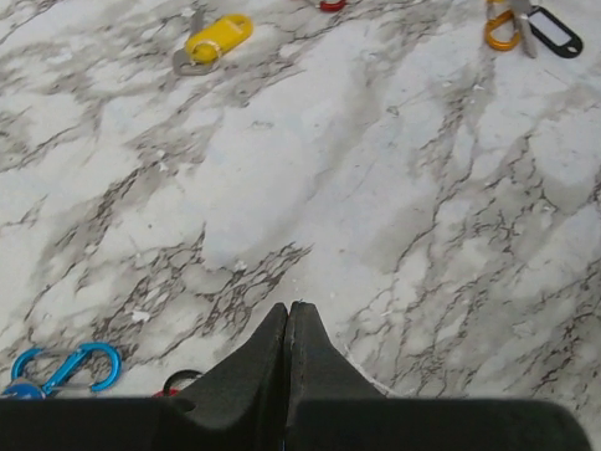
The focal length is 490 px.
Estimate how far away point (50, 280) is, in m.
0.25
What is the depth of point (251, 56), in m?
0.31
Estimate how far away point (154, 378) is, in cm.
23.1
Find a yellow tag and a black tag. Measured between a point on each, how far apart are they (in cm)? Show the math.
Yellow tag: at (231, 29), depth ≈ 31.0 cm
Black tag: at (554, 35), depth ≈ 31.8 cm
Offset in the image plane ≈ 21.2 cm
Depth offset = 31.8 − 31.0 = 0.8 cm
Distance = √(offset in the image plane² + depth offset²) = √(21.2² + 0.8²) = 21.2 cm
